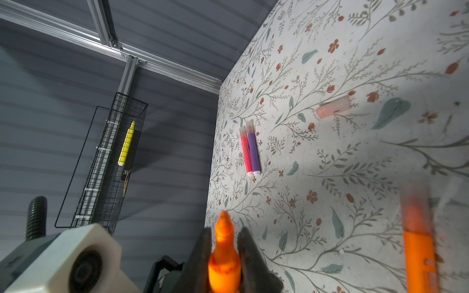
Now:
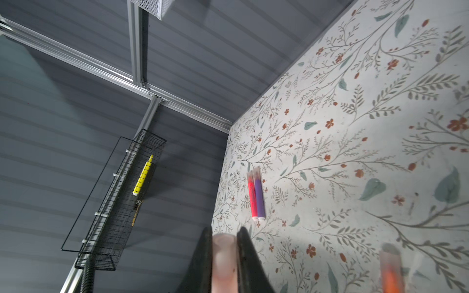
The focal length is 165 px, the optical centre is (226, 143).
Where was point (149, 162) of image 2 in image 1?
[131, 130]
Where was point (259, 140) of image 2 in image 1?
[250, 91]
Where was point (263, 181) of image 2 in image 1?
[257, 134]
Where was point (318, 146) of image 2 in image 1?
[319, 79]
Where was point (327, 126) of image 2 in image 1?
[331, 50]
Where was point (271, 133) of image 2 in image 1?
[263, 80]
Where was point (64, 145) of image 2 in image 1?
[34, 121]
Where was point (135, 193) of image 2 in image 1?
[120, 163]
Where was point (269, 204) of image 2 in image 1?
[265, 157]
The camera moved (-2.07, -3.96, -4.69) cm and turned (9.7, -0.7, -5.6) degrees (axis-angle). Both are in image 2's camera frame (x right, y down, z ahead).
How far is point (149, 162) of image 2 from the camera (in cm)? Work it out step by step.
In image 1: (131, 130)
Lens distortion: small
Corrected for the turn = (131, 130) rotated by (-9.7, 0.7, 5.6) degrees = (134, 149)
Disparity in x = 134 - 149 = -15 px
Pixels from centre = 134 - 226 = -92 px
Depth = (focal length × move right - pixels from centre × move ahead) / disparity = (165 × (-2.07) - (-92) × (-4.69)) / (-15) = (-341.55 - 431.48) / (-15) = -773.03 / (-15) = 51.5 cm
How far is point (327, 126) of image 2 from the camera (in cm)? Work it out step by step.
In image 1: (331, 50)
Lens distortion: small, but non-square pixels can throw off triangulation
Depth ≈ 29.6 cm
